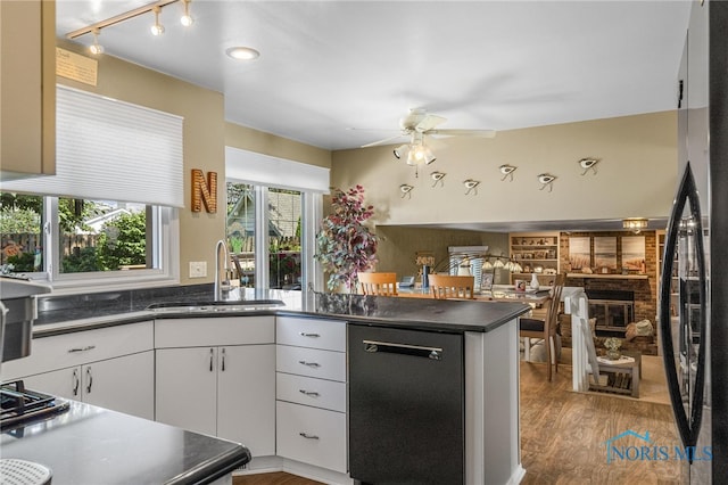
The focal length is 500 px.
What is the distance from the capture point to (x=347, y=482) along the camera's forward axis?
100 inches

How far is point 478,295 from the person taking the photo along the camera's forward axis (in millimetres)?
5238

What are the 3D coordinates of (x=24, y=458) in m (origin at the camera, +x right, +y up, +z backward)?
(-0.59, -0.38, -0.86)

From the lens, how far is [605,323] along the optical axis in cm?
872

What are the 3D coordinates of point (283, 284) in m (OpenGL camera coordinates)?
(-0.85, -0.44, -5.25)

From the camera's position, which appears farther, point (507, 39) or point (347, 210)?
point (347, 210)

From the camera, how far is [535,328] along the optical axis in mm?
5023

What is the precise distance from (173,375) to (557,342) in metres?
3.89

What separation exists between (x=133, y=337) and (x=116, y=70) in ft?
5.30

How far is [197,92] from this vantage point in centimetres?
350

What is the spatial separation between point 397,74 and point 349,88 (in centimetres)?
43

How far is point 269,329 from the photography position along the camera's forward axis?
275 centimetres

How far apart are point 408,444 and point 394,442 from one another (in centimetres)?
8

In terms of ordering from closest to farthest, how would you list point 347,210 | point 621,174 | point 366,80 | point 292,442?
1. point 292,442
2. point 366,80
3. point 621,174
4. point 347,210

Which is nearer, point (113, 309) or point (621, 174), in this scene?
point (113, 309)

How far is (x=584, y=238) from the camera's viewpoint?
8.72 m

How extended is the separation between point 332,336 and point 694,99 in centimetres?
184

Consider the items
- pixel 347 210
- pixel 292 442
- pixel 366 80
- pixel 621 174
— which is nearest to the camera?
pixel 292 442

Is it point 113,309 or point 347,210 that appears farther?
point 347,210

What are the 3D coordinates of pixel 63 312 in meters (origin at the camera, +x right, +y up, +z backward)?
(-1.59, -0.37, -2.62)

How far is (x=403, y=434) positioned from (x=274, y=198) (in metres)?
3.32

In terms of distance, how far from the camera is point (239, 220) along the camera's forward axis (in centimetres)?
475

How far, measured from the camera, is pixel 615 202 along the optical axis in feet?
14.3
